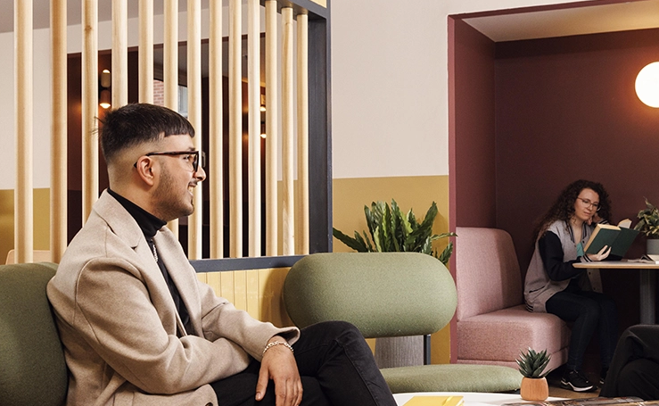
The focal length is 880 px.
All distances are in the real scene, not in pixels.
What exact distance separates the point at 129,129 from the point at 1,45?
510cm

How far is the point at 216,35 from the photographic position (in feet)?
11.4

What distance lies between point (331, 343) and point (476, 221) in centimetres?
384

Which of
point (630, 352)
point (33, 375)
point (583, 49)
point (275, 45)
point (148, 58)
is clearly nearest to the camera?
point (33, 375)

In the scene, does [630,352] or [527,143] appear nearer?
[630,352]

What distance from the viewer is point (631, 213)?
236 inches

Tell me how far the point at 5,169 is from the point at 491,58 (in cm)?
363

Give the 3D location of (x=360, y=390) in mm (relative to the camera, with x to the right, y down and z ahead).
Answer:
(74, 444, 2063)

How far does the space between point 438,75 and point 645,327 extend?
9.46 feet

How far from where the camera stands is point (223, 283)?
336cm

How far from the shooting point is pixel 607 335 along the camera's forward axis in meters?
5.34

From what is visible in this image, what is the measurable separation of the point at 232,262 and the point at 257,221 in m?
0.34

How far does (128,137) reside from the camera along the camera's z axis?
85.3 inches

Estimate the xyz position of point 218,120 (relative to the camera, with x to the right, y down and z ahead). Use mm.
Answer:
(-440, -326, 3588)

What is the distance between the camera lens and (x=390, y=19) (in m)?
5.43

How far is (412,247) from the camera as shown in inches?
181

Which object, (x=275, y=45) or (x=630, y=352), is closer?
(x=630, y=352)

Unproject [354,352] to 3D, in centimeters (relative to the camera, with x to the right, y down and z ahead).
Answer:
(6, 36, 211)

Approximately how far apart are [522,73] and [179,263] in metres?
4.56

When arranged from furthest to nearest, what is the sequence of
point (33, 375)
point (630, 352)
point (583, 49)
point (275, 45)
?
point (583, 49), point (275, 45), point (630, 352), point (33, 375)

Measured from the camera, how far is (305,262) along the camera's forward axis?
11.2 ft

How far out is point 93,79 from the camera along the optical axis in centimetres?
287

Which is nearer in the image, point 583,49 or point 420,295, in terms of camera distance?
point 420,295
